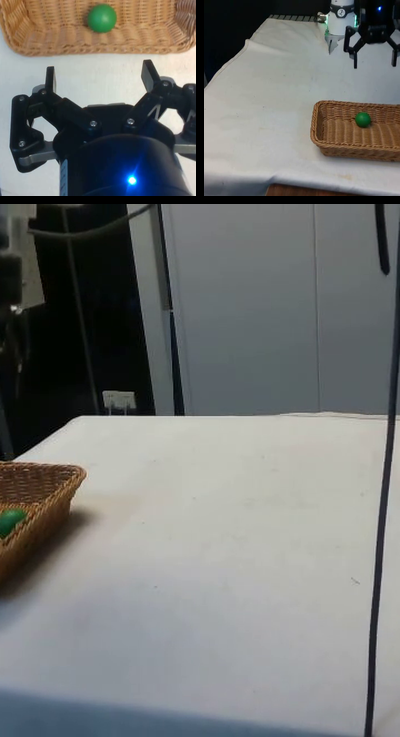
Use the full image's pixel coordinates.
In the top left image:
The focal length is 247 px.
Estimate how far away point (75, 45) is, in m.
0.38
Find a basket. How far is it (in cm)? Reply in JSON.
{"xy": [22, 39], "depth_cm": 40.1}
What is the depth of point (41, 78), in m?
0.48
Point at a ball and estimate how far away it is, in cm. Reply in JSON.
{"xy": [101, 17], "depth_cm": 36.3}
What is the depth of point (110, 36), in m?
0.39
